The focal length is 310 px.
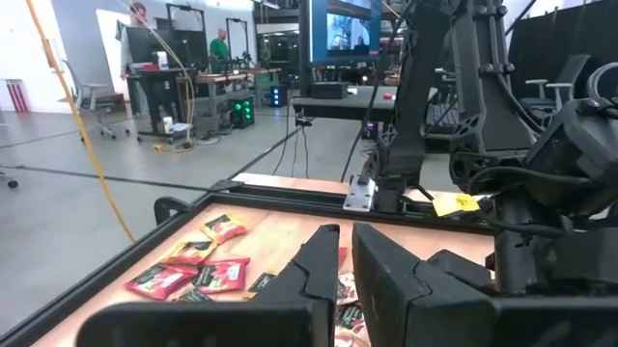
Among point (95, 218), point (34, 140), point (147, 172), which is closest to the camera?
point (95, 218)

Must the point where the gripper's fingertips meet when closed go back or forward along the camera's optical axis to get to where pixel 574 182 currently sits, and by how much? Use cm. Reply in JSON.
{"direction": "forward", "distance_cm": 10.6}

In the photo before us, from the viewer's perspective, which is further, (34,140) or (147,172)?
(34,140)

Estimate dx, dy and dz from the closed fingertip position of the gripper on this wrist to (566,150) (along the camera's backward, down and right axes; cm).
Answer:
(-10.8, -3.7, 16.9)

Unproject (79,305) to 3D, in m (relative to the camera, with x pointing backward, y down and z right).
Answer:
(-0.386, 0.161, -0.290)

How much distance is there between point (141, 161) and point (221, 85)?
1.947 meters

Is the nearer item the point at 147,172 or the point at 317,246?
the point at 317,246

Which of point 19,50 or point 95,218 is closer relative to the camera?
point 95,218

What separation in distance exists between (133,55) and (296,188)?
4.166 meters

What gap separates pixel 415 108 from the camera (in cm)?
49.2

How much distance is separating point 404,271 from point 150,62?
475.5 centimetres

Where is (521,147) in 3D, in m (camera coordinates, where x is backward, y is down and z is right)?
(-0.297, -0.027, 0.201)

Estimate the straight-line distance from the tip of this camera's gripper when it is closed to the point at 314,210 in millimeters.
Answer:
499

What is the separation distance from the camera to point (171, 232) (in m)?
0.543

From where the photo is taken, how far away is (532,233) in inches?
9.33

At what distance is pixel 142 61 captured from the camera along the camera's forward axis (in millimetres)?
3964

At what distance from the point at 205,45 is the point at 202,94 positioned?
2.344 feet

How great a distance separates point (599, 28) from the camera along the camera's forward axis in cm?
314.7

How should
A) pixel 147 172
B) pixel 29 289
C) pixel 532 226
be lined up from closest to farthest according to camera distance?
pixel 532 226, pixel 29 289, pixel 147 172

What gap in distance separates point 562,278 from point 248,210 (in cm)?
51.2

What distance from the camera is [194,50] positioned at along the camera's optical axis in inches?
174.47

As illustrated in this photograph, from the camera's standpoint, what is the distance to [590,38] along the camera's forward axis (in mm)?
3235

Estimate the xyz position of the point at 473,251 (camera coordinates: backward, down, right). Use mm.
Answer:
(-496, 119, 259)

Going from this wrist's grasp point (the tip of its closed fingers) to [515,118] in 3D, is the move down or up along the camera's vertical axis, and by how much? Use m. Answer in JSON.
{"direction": "up", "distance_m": 0.077}

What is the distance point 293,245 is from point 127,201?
8.374 feet

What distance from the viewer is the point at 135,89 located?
4.333 m

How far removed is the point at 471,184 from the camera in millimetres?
298
